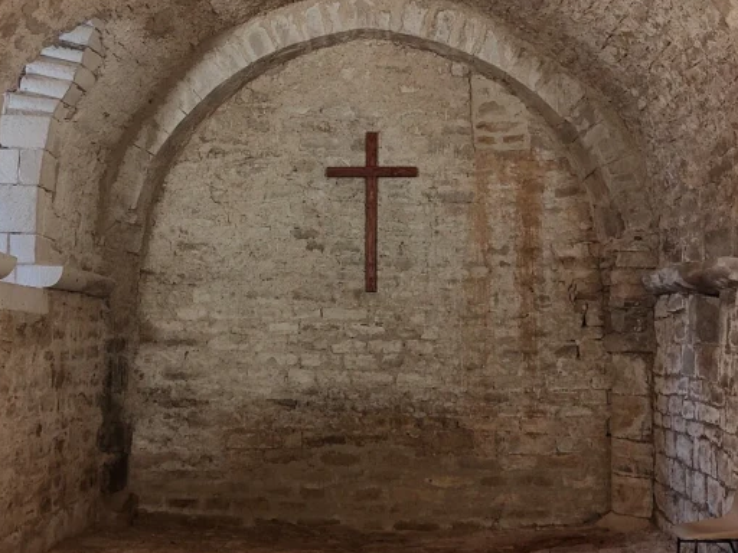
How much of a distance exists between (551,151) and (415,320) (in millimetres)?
1428

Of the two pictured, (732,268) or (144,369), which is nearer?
(732,268)

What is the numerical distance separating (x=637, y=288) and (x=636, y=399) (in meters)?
0.75

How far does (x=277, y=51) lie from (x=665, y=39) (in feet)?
8.65

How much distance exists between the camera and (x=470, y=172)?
24.0 feet

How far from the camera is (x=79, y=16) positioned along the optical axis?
16.6ft

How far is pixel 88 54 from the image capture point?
5623 millimetres

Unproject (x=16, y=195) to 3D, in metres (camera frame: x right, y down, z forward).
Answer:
(-1.84, -0.42, 5.62)

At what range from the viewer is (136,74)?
6150 millimetres

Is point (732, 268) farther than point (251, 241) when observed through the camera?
No

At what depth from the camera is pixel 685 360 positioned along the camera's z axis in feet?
20.4

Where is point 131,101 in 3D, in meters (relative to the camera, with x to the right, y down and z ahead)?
(-1.40, -1.03, 6.35)

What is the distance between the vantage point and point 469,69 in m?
7.30

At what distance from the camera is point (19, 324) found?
17.5 feet

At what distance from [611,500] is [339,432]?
1.76 metres

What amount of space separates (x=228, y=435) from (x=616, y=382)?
2.52 meters

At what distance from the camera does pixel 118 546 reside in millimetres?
6177

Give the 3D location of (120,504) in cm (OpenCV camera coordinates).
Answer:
(-159, 145, 701)

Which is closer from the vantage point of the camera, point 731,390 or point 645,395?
point 731,390

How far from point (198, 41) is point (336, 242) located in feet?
5.45

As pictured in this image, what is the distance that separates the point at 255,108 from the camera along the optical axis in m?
7.31
